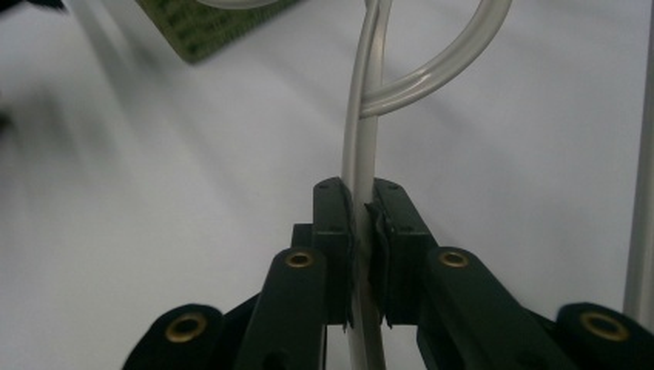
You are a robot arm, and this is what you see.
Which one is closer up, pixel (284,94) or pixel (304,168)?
pixel (304,168)
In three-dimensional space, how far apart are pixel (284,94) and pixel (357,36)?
approx. 6.4 centimeters
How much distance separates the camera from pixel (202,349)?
approx. 4.9 centimeters
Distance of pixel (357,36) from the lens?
approx. 22.0 centimeters
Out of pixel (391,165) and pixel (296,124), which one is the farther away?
pixel (296,124)
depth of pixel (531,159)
approx. 15.3 centimeters
